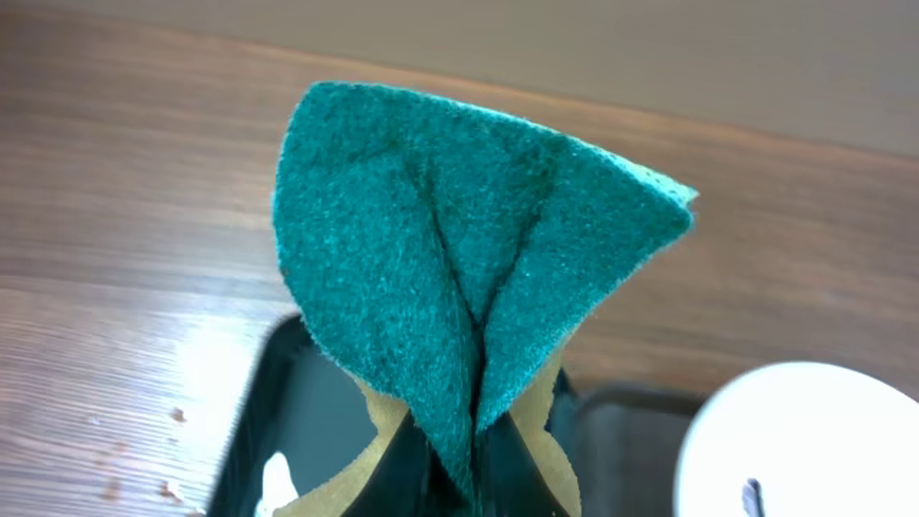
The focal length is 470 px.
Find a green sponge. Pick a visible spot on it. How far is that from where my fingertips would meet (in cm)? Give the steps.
Where the fingertips would meet: pixel (455, 424), depth ≈ 9.5 cm
Green sponge: pixel (467, 224), depth ≈ 8.1 cm
Ahead = object depth - fingertip depth = 8.1 - 9.5 = -1.4 cm
Right of the fingertips ≈ 0.2 cm
Down from the fingertips ≈ -4.0 cm
Total distance = sqrt(ahead^2 + right^2 + down^2) = sqrt((-1.4)^2 + 0.2^2 + (-4.0)^2) = 4.2 cm
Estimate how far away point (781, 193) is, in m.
0.412
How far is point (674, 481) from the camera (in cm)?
29.2
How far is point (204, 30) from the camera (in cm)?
45.8
